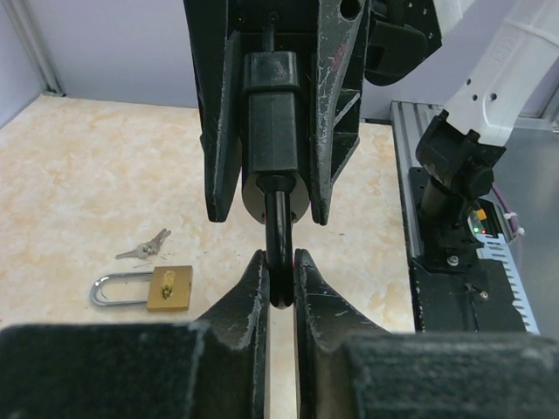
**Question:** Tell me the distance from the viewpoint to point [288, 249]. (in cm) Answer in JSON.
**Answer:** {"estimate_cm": 11.8}

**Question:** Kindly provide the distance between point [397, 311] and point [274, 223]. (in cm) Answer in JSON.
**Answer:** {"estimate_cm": 35.9}

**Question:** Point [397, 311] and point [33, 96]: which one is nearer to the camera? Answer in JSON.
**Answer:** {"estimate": "point [397, 311]"}

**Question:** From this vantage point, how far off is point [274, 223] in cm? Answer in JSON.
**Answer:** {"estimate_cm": 11.8}

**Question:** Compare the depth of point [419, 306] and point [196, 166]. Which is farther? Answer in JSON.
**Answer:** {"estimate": "point [196, 166]"}

